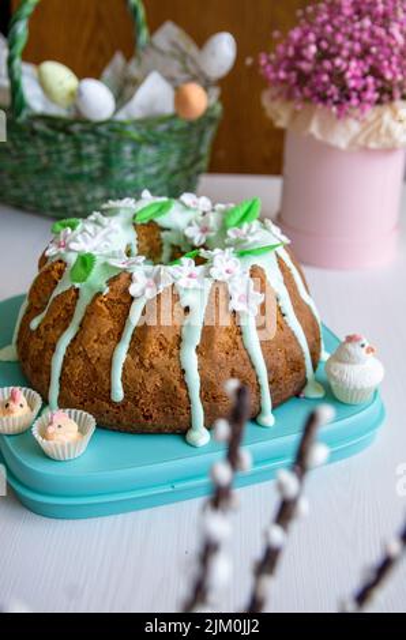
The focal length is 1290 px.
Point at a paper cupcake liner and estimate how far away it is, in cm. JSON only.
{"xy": [66, 447], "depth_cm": 91.5}
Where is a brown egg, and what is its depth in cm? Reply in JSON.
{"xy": [191, 101], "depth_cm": 122.6}
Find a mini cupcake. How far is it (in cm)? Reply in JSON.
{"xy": [354, 371], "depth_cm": 97.9}
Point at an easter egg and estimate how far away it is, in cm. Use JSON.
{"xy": [57, 83], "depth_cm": 121.9}
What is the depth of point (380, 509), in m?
0.94
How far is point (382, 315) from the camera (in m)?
1.18
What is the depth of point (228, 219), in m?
1.05
